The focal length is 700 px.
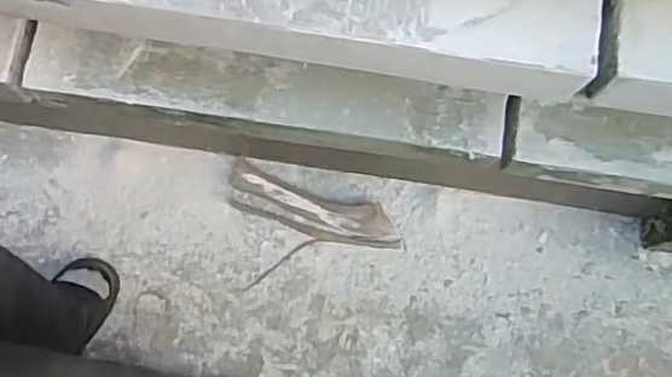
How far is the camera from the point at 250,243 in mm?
1348

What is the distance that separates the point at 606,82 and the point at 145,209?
97.1 centimetres

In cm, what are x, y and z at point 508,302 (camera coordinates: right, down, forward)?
(32.8, 21.8, 133.3)

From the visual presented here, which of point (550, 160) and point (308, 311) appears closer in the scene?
point (550, 160)

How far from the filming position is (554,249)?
53.28 inches

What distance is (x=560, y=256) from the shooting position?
1350 millimetres

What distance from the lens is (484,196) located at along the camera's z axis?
136.2cm

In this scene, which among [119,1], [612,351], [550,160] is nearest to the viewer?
[119,1]

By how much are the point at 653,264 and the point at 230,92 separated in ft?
2.978

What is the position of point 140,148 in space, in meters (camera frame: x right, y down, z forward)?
(-0.381, -0.079, 1.366)

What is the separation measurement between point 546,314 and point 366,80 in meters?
0.687

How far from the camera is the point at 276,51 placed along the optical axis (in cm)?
64.6

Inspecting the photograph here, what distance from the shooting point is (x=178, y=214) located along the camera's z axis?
1359mm

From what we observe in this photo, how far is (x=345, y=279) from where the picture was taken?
1.338m

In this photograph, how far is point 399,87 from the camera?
88.4 cm

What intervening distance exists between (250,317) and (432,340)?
34.5 centimetres

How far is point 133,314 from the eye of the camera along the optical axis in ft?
4.366

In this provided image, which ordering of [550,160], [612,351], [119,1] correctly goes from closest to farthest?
[119,1], [550,160], [612,351]

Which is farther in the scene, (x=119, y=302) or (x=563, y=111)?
(x=119, y=302)

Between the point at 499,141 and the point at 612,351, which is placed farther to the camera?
the point at 612,351

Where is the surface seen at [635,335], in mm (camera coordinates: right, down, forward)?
(561, 276, 1313)

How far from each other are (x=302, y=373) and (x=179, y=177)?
1.463 ft

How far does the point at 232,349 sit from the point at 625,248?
0.774 metres
